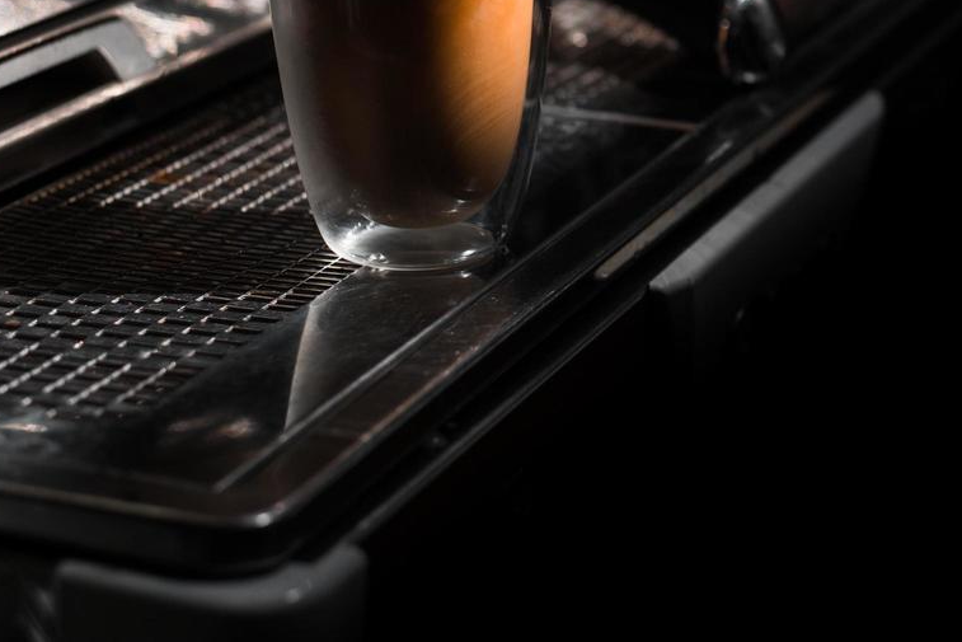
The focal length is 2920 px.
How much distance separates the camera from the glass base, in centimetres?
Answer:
80.0 cm.
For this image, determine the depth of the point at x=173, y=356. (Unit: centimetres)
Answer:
74.1 cm.
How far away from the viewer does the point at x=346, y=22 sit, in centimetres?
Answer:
77.0 cm.
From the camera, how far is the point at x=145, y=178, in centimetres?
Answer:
86.5 cm.
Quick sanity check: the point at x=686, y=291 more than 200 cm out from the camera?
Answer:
No.
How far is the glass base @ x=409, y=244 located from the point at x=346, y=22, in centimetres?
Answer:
6.9 cm.
